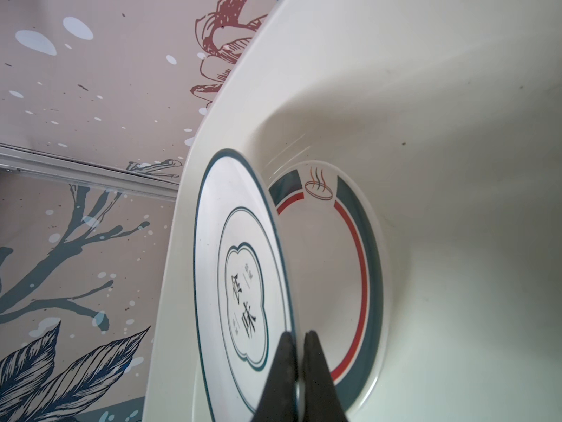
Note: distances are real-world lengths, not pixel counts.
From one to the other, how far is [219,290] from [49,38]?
0.30 meters

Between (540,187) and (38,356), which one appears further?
(38,356)

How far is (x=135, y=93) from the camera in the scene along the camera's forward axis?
329mm

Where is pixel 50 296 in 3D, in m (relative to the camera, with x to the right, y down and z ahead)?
(-0.467, 0.163, 0.520)

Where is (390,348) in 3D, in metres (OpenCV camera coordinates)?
(0.062, 0.072, 0.130)

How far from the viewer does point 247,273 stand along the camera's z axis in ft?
0.51

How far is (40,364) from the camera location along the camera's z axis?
0.50 m

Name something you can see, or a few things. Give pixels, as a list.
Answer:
- green-rimmed plate (332,277)

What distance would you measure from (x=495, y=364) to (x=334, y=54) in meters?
0.15

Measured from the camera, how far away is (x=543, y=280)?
84 mm

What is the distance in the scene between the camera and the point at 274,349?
125 millimetres

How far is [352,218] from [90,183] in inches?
25.10

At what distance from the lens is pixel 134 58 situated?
27.4 centimetres

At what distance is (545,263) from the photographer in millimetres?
84

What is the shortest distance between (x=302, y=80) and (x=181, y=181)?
6.66 inches

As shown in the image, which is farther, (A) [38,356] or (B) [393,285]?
(A) [38,356]

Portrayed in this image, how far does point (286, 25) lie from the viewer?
12.3 centimetres

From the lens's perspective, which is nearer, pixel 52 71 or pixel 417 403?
pixel 417 403
